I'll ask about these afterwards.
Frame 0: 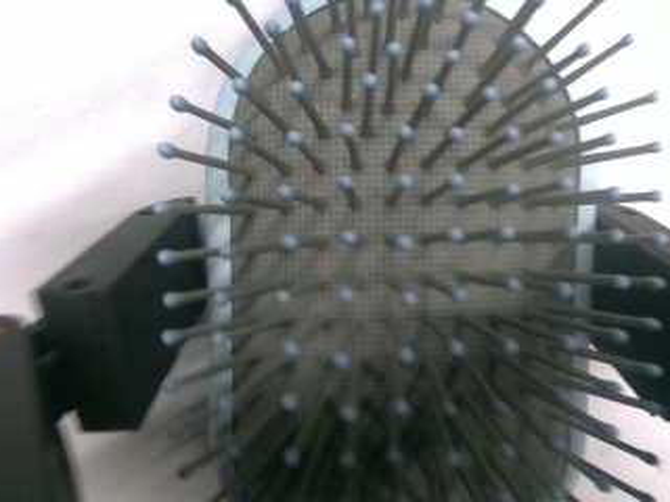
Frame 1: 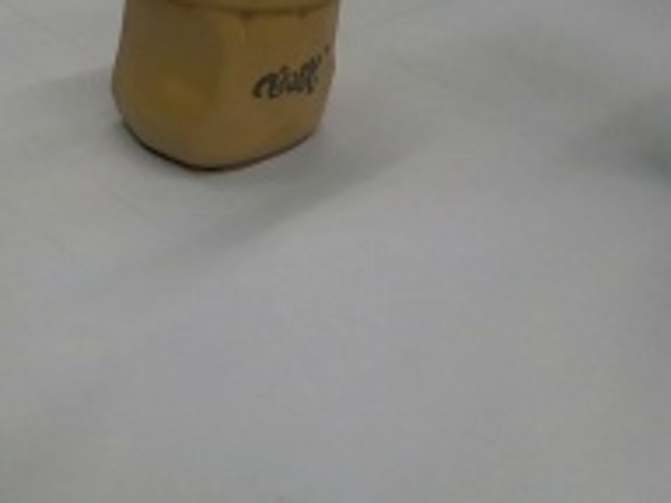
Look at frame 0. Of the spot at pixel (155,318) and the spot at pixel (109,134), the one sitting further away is the spot at pixel (109,134).
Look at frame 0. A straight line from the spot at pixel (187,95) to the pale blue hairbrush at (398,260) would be 6 cm long.
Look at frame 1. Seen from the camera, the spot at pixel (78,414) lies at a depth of 18 cm.
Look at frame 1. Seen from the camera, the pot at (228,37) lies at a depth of 24 cm.
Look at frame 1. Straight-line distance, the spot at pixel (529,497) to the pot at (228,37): 16 cm.
